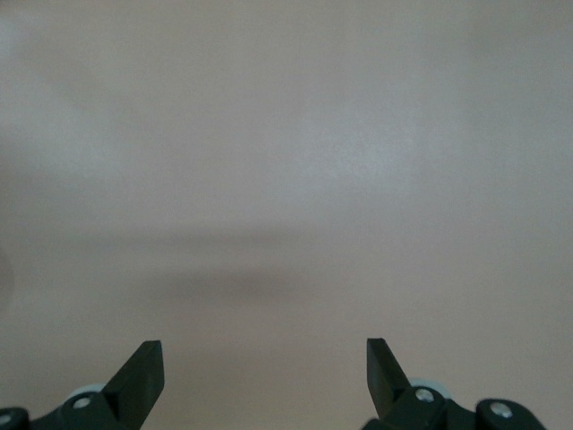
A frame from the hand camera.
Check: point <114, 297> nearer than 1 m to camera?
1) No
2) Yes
2

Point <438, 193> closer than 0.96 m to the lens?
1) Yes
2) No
1

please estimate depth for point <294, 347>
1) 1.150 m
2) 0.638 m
2

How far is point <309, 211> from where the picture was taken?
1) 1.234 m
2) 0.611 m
2

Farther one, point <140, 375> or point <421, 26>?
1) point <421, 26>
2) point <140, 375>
1

